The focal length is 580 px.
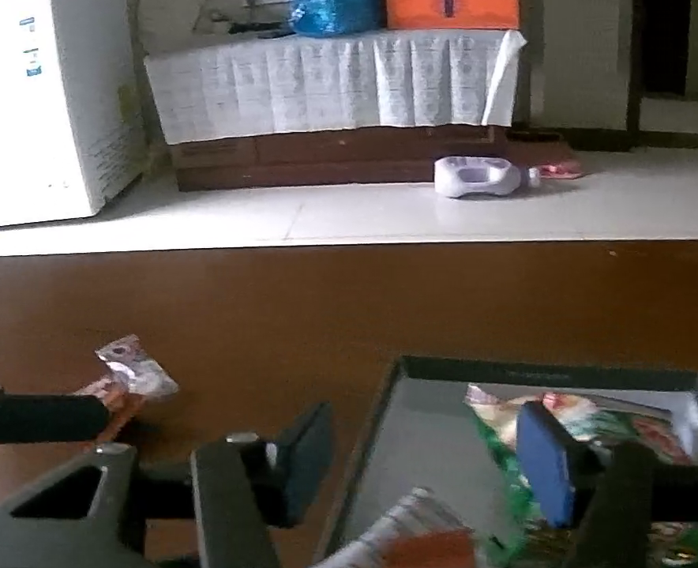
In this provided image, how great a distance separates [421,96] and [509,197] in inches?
16.56

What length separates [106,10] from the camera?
6.256 ft

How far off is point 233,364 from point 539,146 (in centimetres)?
186.1

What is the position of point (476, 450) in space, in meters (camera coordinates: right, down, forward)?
(0.063, 0.084, 0.284)

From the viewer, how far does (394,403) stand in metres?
0.31

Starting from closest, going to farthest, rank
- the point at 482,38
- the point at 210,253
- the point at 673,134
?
the point at 210,253, the point at 482,38, the point at 673,134

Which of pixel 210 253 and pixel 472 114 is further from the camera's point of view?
pixel 472 114

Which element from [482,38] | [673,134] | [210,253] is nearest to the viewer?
[210,253]

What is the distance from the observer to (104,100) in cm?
197.3

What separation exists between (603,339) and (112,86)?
6.904ft

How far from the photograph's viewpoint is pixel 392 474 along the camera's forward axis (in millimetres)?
272

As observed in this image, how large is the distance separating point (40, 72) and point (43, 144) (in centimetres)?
25.3

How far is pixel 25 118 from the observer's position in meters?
1.75

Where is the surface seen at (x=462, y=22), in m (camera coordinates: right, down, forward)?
(0.330, -0.795, 1.648)

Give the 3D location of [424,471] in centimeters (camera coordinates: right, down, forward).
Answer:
(3.5, 9.1, 27.4)

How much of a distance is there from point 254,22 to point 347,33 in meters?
0.61

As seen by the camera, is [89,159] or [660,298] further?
[89,159]

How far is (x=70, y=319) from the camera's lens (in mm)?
471

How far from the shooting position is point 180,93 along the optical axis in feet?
6.20

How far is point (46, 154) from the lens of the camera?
1.82 m

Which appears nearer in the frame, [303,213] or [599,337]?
[599,337]

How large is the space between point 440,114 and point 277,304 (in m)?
1.48

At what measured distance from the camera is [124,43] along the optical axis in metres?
2.08
